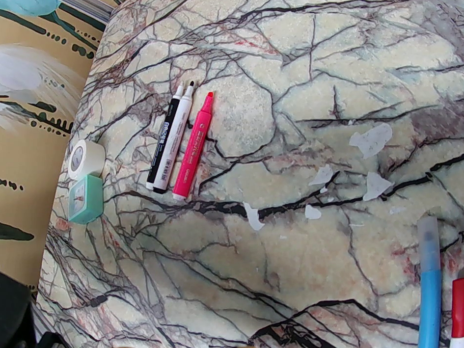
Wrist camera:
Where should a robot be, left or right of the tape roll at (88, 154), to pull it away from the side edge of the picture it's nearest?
right

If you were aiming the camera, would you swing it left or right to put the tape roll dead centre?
left

